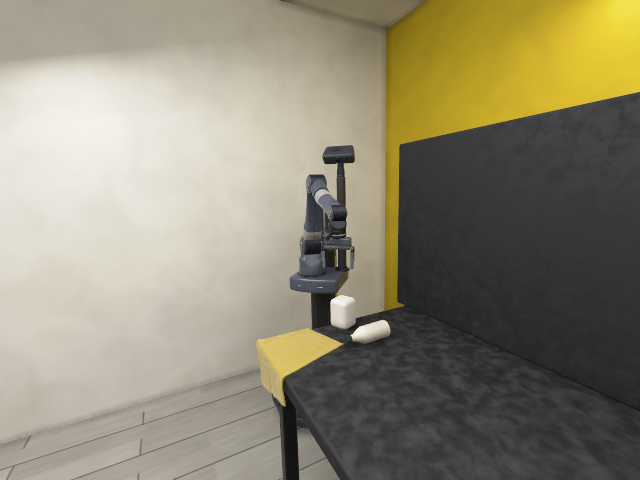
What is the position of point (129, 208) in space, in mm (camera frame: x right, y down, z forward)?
(-1138, -188, 1801)

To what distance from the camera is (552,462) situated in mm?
650

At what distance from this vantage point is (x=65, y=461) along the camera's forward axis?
5.073ft

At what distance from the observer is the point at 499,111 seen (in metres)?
1.72

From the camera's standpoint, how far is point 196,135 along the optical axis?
75.46 inches

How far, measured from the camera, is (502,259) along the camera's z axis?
106.9cm

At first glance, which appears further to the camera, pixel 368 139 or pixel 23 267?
pixel 368 139

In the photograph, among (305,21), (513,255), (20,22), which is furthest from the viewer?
(305,21)

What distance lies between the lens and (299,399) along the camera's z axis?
34.33 inches

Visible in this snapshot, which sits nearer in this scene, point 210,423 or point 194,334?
point 210,423

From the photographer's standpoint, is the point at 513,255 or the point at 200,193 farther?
the point at 200,193

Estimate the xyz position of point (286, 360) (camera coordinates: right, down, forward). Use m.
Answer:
(-0.119, 0.426, 1.067)

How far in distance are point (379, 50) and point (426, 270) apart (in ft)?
6.52

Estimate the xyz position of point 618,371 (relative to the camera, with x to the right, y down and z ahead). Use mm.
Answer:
(807, 355, 815)

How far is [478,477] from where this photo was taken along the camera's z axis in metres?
0.62

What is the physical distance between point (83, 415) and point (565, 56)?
3.25 meters

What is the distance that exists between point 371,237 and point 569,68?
1.63 m

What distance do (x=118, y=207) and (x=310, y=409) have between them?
1636 millimetres

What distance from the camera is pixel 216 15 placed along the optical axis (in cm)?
188.2

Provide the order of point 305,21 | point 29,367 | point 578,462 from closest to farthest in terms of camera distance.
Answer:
point 578,462
point 29,367
point 305,21

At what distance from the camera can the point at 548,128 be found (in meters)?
0.91

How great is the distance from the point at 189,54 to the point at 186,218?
3.288 feet

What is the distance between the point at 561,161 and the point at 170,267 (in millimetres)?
2022
